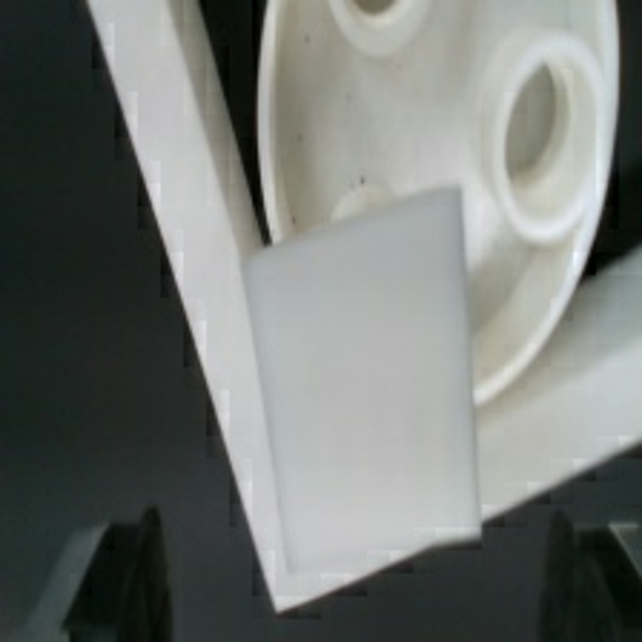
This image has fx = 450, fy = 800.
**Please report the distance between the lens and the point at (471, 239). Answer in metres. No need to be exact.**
0.16 m

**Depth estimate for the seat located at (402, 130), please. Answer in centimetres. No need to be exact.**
15 cm

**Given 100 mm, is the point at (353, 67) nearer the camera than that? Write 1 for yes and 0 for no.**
0

